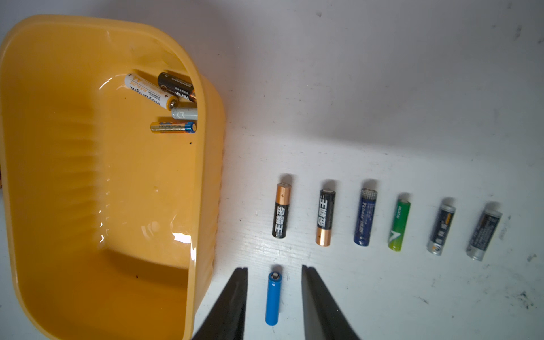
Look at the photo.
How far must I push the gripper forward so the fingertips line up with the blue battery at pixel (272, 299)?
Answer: 0.054 m
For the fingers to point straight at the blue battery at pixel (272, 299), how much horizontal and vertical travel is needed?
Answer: right: 0.001 m, down: 0.106 m
